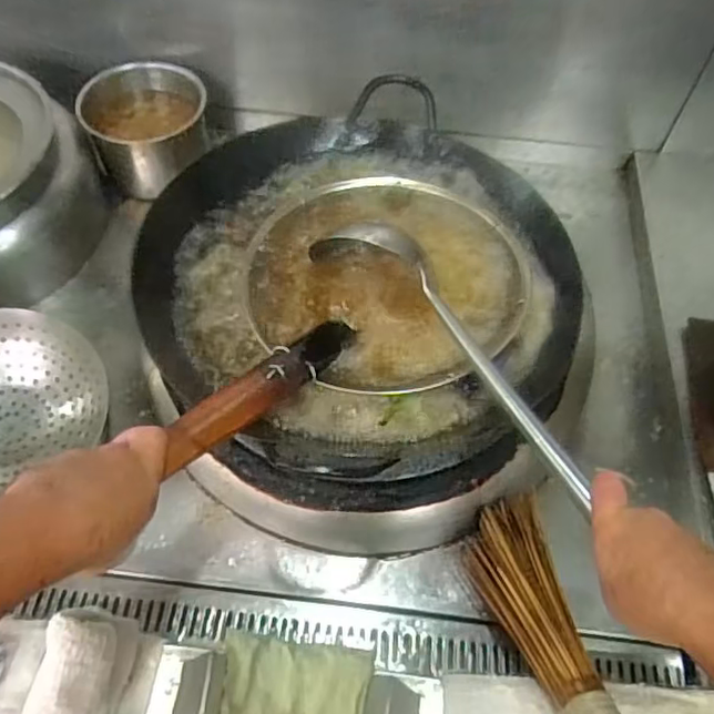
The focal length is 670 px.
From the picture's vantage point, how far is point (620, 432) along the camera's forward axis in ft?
2.69

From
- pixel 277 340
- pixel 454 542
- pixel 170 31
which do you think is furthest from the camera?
pixel 170 31

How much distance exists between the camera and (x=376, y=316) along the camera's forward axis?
0.67 meters

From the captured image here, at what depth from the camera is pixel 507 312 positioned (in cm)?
67.6

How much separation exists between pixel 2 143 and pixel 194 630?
2.308ft

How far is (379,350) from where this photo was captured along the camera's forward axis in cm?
65.1

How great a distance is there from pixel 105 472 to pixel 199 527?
343 millimetres

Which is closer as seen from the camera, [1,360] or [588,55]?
[1,360]

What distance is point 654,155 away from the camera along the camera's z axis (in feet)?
3.43

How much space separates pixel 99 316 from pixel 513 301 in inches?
20.79

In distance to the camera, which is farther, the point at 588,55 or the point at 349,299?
the point at 588,55

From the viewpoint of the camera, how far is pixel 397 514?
0.74 metres

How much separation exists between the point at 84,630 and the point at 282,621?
219 mm

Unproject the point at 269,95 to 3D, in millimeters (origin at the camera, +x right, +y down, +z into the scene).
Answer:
(-136, -408, 1046)

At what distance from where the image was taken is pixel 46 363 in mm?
776

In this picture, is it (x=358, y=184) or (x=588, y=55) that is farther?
(x=588, y=55)

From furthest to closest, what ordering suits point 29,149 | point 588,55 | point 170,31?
point 170,31, point 588,55, point 29,149

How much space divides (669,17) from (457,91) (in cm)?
29.1

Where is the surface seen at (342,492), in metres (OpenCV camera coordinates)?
(-0.015, 0.136, 0.669)

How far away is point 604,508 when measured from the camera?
48.7cm

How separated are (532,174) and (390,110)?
24.8 centimetres

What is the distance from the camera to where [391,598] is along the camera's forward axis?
725 mm

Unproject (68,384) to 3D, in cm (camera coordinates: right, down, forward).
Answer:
(-33.3, 3.1, 77.2)
